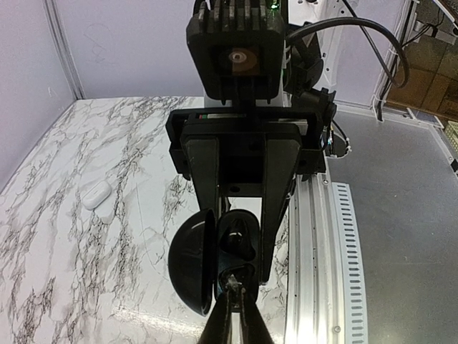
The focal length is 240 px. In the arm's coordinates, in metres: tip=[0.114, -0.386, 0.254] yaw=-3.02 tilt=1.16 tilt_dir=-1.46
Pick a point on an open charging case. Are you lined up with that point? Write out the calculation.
Open charging case: pixel (192, 261)
Where the gripper would land, going straight down: (235, 302)
Offset right in the picture ≈ -0.018 m
Offset up in the picture ≈ 0.013 m
Picture right, in the arm's axes = (cos(yaw), sin(yaw)) = (cos(-3.02), sin(-3.02)) = (-0.993, -0.121)
Picture up, in the arm's axes = (-sin(yaw), cos(yaw)) = (0.121, -0.993)
Move = offset right × picture right + offset up × picture up = -0.018 × (-0.993, -0.121) + 0.013 × (0.121, -0.993) = (0.019, -0.011) m
Goal = tip + move = (0.114, -0.386) + (0.019, -0.011) = (0.133, -0.397) m
Length of the move = √(0.019² + (-0.011)²) = 0.022 m
Lined up (within 0.02 m)? 0.022 ≥ 0.02, so no
